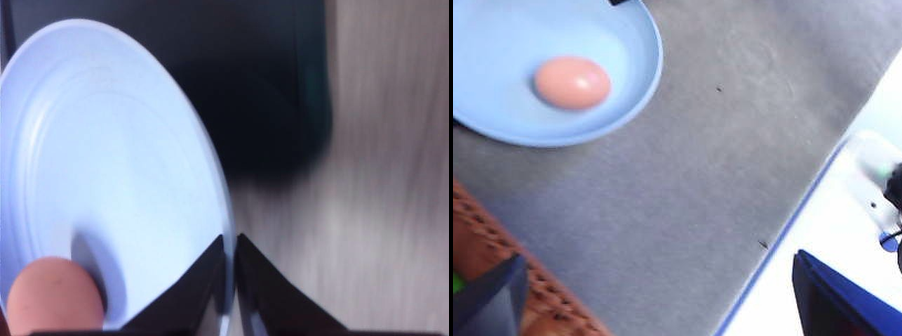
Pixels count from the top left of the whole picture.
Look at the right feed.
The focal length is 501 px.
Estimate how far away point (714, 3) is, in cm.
57.9
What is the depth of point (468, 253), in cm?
34.3
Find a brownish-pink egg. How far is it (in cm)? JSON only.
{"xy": [573, 83], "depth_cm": 43.7}
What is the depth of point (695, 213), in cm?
44.6
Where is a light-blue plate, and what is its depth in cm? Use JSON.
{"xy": [488, 23], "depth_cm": 47.6}
